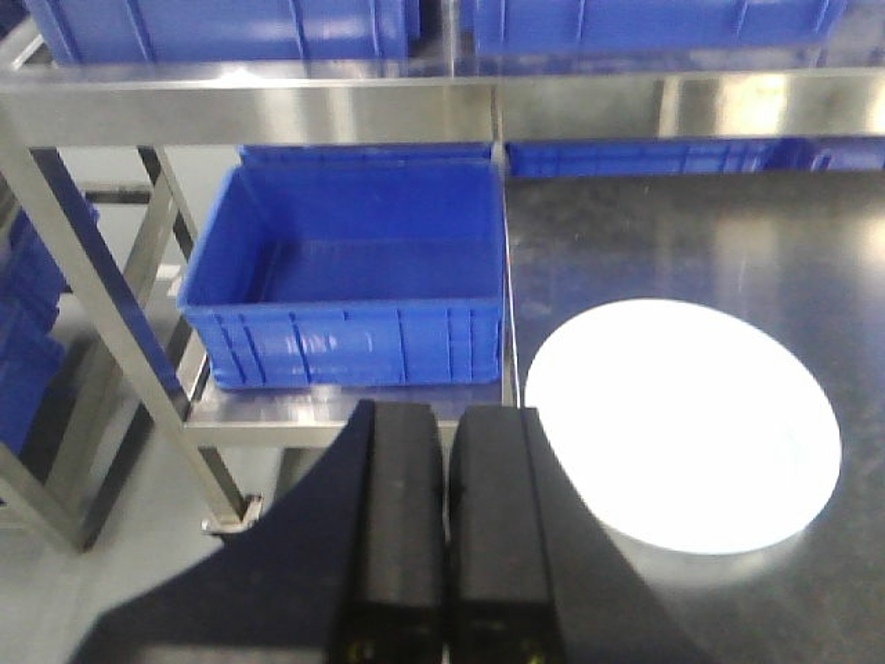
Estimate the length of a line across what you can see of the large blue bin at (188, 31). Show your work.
Real size ≈ 30.9 cm
Opposite edges: (42, 31), (415, 31)
Size in the image = 415 − 42 = 373 px
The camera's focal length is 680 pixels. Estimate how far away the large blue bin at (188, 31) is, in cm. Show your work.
Depth = focal length × real size / size in the image = 680 × 30.9 / 373 = 56.3 cm
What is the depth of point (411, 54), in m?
0.580
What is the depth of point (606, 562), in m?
0.078
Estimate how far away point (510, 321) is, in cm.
50.7
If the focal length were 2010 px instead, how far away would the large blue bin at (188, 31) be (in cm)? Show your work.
Depth = focal length × real size / size in the image = 2010 × 30.9 / 373 = 166.5 cm
